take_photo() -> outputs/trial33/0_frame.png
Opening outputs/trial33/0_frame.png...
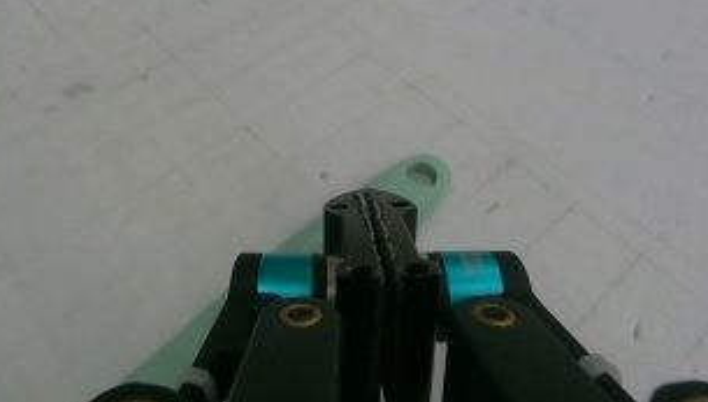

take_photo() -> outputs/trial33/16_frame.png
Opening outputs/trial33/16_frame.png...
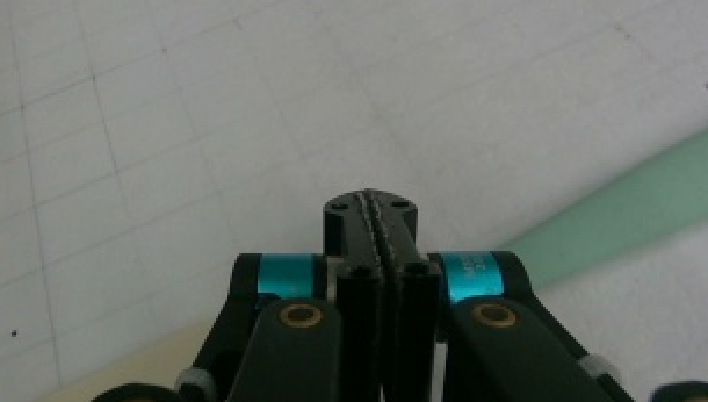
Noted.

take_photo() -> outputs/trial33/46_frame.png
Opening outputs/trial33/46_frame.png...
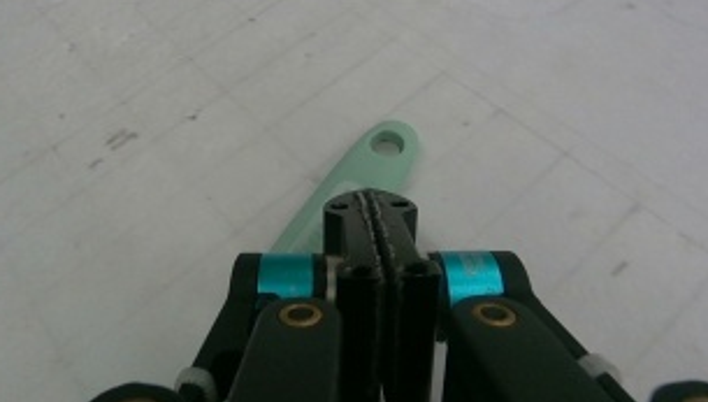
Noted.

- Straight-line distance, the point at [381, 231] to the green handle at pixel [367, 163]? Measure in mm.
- I'd say 43 millimetres.
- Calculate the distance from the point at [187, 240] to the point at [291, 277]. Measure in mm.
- They're about 49 millimetres apart.
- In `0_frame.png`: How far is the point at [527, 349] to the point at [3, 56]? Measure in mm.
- Roughly 179 millimetres in a straight line.
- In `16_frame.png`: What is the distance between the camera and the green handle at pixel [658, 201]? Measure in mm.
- Depth: 120 millimetres.
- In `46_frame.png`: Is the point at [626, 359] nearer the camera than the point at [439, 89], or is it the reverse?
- That's the point at [626, 359].
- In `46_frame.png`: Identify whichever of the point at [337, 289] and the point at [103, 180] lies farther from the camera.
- I'd go with the point at [103, 180].
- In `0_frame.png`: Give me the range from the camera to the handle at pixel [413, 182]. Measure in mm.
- Roughly 138 millimetres from the viewpoint.
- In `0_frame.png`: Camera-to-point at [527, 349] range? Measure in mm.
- That's 64 millimetres.
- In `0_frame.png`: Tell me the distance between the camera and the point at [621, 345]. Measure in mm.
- About 116 millimetres from the camera.
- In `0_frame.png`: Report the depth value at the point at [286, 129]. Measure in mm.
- Looks like 146 millimetres.
